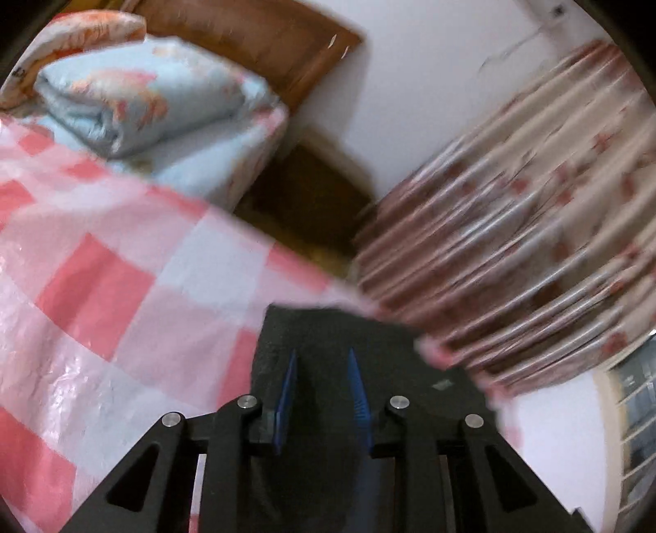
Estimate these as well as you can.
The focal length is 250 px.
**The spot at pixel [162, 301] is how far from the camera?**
around 11.4 centimeters

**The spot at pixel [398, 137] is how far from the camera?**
around 120.5 centimeters

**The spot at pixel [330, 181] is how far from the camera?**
around 110.8 centimeters

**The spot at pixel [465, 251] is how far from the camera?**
around 79.9 centimeters

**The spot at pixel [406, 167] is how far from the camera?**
around 133.3 centimeters

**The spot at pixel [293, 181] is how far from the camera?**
around 111.8 centimeters

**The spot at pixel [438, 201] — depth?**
around 102.7 centimeters

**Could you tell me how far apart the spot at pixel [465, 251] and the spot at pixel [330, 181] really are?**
around 68.0 centimeters

